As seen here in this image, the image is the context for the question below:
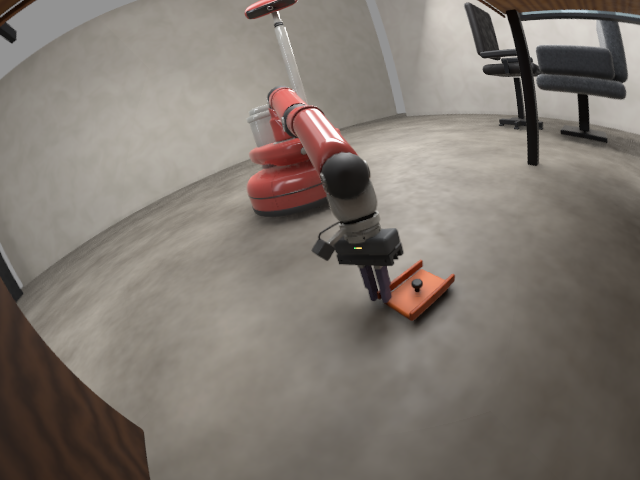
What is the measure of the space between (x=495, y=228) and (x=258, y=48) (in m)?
4.434

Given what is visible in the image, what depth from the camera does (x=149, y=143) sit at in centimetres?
296.1

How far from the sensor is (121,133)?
2671 millimetres

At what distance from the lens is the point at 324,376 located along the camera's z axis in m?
0.356

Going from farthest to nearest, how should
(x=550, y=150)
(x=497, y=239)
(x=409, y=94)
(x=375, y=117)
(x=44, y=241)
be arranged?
(x=375, y=117), (x=409, y=94), (x=44, y=241), (x=550, y=150), (x=497, y=239)

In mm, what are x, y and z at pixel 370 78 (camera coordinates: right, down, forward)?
(1066, -3411, 4522)

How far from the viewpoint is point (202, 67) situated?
2976 mm

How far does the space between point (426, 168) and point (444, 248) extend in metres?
0.702

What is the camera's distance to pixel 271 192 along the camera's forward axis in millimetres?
926

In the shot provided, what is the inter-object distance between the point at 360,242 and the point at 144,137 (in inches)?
155.15

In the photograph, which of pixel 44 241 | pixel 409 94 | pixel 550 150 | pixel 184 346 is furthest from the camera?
pixel 409 94

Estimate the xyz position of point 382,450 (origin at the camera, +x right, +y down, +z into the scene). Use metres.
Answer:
(0.077, 0.260, 0.229)

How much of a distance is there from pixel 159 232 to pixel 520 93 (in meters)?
3.154

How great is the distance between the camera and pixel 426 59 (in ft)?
10.403

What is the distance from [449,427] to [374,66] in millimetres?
5903

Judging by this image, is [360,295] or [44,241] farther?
[44,241]

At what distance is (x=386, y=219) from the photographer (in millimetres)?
760

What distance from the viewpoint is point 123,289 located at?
0.833 meters

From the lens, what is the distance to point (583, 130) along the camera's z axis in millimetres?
1059

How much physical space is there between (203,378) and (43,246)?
4624 millimetres

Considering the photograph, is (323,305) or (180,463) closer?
(180,463)

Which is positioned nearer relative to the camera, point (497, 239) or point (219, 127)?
point (497, 239)

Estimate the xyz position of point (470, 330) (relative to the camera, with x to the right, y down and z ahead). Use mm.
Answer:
(245, 148, 344)
